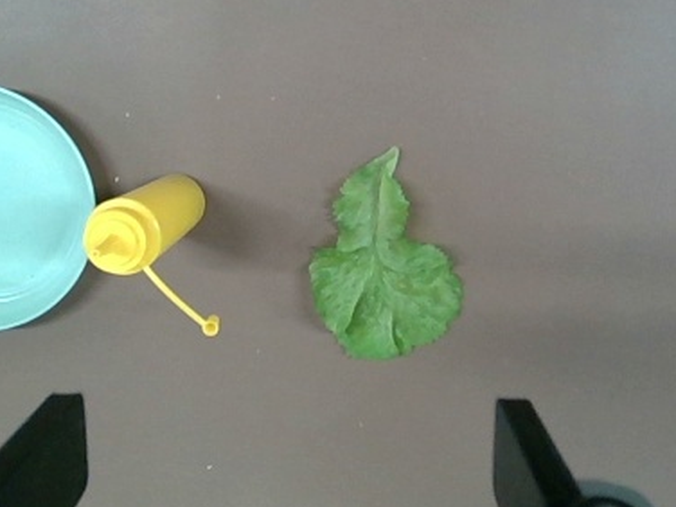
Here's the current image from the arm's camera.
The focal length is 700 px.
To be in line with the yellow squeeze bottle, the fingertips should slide 11.1cm left.
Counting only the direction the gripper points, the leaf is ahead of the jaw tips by 38.5cm.
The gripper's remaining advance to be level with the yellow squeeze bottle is 24.9cm.
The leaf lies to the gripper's right.
